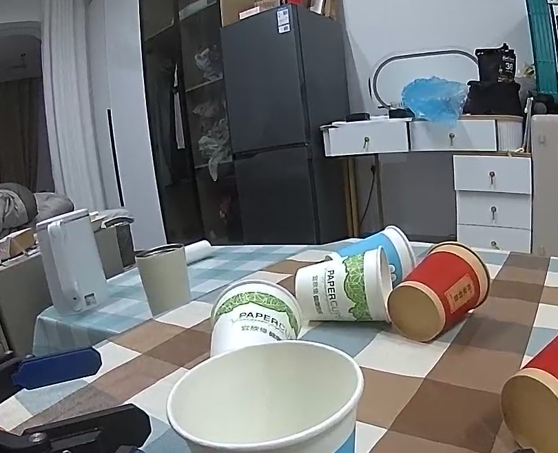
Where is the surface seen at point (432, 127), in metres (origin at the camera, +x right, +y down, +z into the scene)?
(0.767, -0.543, 2.054)

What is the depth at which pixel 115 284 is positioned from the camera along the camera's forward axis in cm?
110.3

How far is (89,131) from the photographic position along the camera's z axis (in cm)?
344.0

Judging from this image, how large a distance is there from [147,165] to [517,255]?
3113 millimetres

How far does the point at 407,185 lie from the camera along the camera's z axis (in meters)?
2.439

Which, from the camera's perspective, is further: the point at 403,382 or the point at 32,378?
the point at 403,382

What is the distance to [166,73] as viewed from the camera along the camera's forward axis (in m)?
3.068

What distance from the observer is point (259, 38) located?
7.635 feet

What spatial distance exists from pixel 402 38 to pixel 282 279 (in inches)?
87.04

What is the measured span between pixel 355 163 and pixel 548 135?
1.202 metres

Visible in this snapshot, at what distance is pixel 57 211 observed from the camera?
207.8cm

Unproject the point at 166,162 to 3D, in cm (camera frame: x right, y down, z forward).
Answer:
(-88.3, -53.1, 325.2)

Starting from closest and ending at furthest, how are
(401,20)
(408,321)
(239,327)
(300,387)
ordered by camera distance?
(300,387), (239,327), (408,321), (401,20)

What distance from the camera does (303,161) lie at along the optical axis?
2330mm

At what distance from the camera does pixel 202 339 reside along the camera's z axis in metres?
0.418

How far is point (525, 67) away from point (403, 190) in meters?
1.046

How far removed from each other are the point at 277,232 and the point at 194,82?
1.330 m

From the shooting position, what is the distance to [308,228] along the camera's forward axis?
7.848ft

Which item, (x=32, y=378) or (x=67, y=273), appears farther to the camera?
(x=67, y=273)

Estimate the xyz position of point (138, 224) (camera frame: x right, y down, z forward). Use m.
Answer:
(-1.186, -0.064, 3.474)

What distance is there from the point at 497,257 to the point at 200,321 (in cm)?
44.3

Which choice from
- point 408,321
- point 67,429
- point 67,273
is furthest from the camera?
point 67,273

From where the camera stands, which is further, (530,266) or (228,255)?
(228,255)
